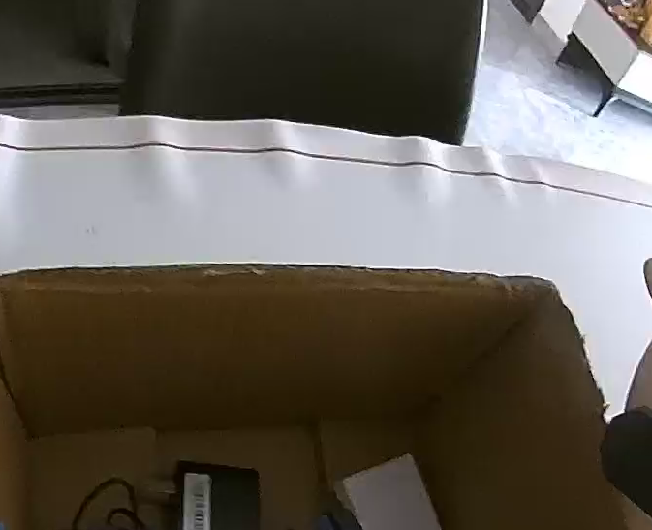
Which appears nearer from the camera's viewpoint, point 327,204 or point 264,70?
point 327,204

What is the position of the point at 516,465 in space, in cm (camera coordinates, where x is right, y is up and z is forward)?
(9.5, -8.8, 26.2)

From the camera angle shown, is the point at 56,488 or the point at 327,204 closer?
the point at 56,488

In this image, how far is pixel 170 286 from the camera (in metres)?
0.192

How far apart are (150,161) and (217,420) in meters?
0.217

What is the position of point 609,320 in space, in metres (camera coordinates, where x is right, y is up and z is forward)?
(0.256, -0.036, 0.488)

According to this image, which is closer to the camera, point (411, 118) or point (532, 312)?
point (532, 312)

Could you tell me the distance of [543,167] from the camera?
1.910 feet

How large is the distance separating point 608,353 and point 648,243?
190 mm

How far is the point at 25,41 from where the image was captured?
1.570 meters

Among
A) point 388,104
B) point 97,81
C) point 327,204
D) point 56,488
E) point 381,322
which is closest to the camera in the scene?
point 381,322

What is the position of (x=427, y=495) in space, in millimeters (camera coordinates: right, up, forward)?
(60, -121, 306)

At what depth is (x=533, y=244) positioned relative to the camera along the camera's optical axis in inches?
19.83

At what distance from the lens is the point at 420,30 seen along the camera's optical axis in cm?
63.5

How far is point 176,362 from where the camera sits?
23.6 centimetres

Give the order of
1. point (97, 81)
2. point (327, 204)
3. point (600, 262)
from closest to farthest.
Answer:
point (327, 204) → point (600, 262) → point (97, 81)

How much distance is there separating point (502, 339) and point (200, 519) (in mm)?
165

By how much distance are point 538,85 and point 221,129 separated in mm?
2208

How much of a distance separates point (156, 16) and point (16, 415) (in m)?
0.465

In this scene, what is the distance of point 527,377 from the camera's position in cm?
26.1

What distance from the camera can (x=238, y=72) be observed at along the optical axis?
61.7 centimetres

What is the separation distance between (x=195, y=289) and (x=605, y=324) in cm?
41.1

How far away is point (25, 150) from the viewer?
399 mm
